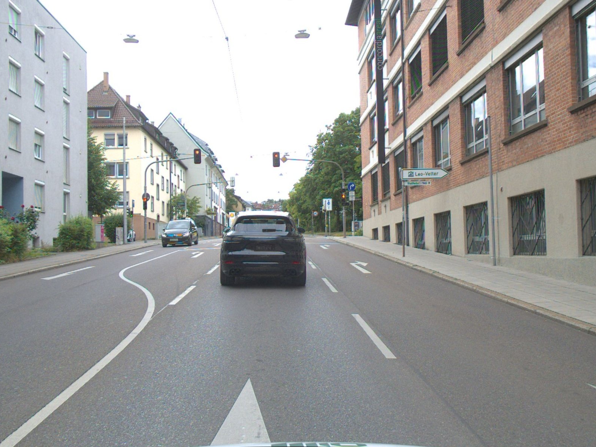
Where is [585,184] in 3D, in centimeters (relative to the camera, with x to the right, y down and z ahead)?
(624, -81, 1318)

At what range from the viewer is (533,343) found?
765cm

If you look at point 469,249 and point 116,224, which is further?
point 116,224

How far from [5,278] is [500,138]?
15.3m

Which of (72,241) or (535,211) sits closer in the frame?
(535,211)

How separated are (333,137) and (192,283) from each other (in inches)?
2126

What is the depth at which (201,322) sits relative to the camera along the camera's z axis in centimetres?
889

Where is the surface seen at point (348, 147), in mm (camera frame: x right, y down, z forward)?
(5519, -7897, 65592)

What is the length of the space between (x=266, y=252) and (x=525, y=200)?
7690 mm

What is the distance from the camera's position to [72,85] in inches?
1514

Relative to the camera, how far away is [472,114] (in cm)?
2124

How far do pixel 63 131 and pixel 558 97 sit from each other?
30.7 m

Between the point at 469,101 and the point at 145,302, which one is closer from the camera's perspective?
the point at 145,302

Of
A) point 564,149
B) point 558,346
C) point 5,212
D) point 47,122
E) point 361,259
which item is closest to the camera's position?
point 558,346

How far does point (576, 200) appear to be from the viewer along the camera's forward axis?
43.6 feet

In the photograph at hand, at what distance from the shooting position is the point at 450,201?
2261 cm

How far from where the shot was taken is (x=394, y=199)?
109 feet

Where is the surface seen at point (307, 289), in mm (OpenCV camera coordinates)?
(210, 1386, 13133)

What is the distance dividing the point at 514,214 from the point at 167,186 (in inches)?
2488

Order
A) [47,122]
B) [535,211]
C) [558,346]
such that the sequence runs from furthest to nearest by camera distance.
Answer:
1. [47,122]
2. [535,211]
3. [558,346]

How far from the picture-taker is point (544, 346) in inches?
294

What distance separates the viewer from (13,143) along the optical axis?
98.5 feet

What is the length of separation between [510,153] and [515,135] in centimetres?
76
